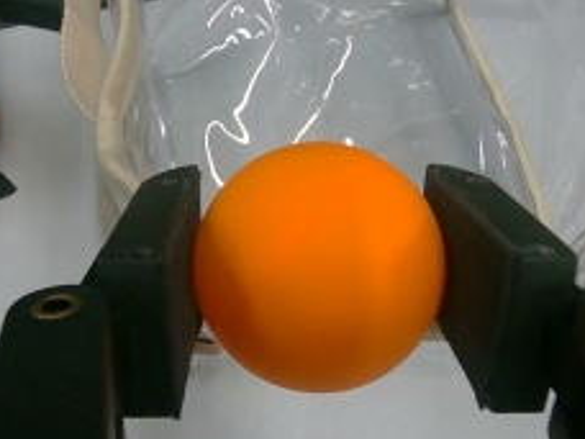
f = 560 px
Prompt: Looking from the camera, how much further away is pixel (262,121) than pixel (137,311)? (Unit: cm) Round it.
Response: About 30 centimeters.

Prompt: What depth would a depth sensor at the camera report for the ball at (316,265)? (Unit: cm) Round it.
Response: Somewhere near 9 centimeters.

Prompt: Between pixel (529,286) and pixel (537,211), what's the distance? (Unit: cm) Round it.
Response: About 28 centimeters apart.

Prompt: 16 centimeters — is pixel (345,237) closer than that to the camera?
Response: yes

